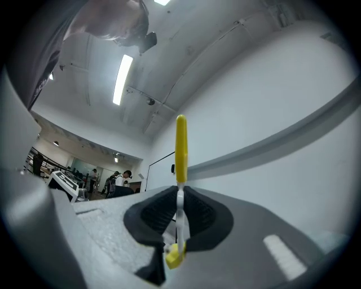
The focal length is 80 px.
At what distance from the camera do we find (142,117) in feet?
9.148

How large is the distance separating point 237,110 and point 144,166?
3130mm

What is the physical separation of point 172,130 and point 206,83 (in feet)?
4.480

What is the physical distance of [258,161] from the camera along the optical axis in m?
0.669

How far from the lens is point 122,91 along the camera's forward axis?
1.492 meters

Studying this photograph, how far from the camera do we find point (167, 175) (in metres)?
1.280

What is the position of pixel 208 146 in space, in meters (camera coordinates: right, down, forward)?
(0.348, 0.023, 1.060)

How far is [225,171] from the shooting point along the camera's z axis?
36.37 inches

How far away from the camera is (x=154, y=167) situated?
6.023 feet

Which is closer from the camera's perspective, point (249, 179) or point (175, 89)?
point (249, 179)

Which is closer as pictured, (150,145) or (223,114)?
(223,114)

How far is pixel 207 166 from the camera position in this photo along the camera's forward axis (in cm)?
115.4

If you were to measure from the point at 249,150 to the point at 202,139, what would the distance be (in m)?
0.620

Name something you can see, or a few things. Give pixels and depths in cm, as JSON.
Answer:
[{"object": "brush", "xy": [181, 143], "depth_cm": 10.1}]

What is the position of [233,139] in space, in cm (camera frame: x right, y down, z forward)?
(55.2, -5.8, 81.0)

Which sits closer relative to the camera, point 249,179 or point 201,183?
point 249,179

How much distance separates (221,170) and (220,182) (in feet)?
0.478

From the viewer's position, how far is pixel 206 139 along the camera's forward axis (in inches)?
44.73
